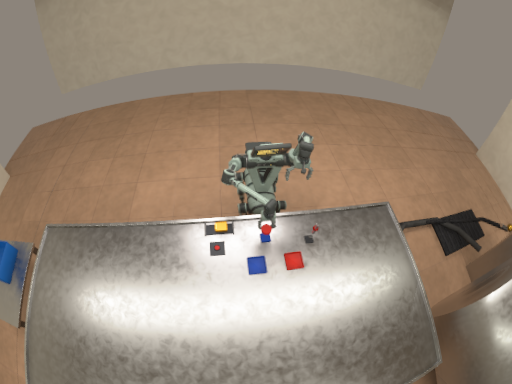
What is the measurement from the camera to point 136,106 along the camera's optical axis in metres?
4.028

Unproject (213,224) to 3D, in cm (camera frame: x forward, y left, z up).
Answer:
(146.0, 29.2, -22.3)

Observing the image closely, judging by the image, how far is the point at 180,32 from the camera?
15.170 feet

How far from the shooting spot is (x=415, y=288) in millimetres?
1200

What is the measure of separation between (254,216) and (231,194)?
1278 mm

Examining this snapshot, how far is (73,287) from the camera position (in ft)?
3.430

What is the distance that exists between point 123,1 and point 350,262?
7281 mm

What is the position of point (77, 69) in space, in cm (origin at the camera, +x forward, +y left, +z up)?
(448.5, 572.2, 392.7)

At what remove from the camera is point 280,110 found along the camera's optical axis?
4049 mm

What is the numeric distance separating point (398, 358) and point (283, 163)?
167.5 centimetres

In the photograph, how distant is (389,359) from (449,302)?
1013 mm

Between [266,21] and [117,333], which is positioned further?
[266,21]

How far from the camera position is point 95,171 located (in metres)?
2.836

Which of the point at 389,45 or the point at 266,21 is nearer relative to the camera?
the point at 266,21

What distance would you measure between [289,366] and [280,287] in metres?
0.496

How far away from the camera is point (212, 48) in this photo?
5.202 m

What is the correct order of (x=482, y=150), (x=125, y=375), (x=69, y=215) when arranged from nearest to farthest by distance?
1. (x=125, y=375)
2. (x=69, y=215)
3. (x=482, y=150)

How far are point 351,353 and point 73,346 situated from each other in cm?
177.6

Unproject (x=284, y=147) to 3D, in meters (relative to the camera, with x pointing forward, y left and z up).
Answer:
(1.414, -0.189, 0.296)

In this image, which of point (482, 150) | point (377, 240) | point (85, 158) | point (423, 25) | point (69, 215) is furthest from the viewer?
point (423, 25)

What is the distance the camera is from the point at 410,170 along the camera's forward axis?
3302 millimetres

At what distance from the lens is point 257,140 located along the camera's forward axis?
11.206 feet

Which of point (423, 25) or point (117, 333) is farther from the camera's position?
point (423, 25)
